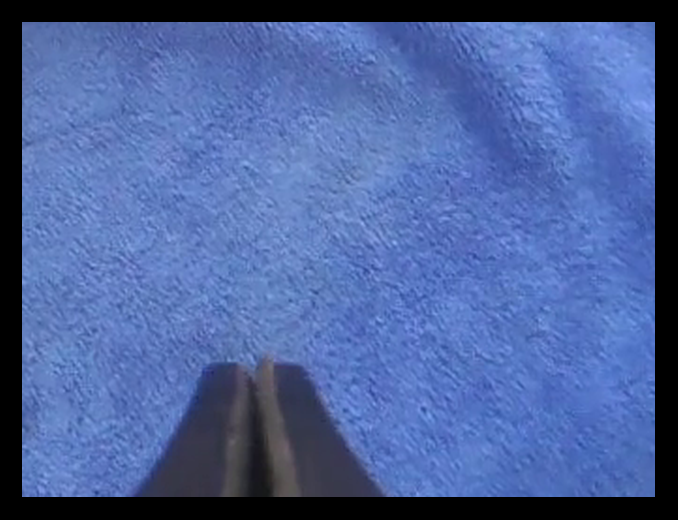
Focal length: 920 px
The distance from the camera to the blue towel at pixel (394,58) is 20.2 cm.
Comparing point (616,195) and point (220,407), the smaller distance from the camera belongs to point (220,407).
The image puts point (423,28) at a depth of 20.3 cm.
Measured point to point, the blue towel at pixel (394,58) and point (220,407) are 11.9 cm apart.
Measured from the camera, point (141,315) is 18.7 cm away.
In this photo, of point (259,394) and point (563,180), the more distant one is point (563,180).
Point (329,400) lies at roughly 19.4 cm from the camera.
